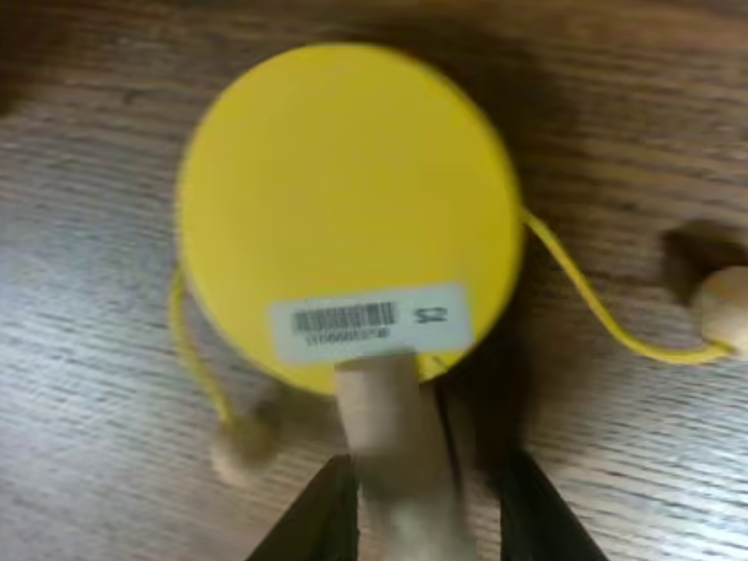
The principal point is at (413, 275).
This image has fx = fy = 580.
quick one: x, y, z of the wooden bead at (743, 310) from the camera in cm? axes x forward, y right, z down.

(7.8, 4.5, 0.5)

Output the position of the white barcode sticker relative to the camera: x, y, z in cm, axes x forward, y right, z down.

(8.2, -1.2, 0.8)

Relative to the camera, where is the wooden handle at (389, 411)? Axes are x forward, y right, z down; units are cm.

(8.3, -0.3, 2.0)

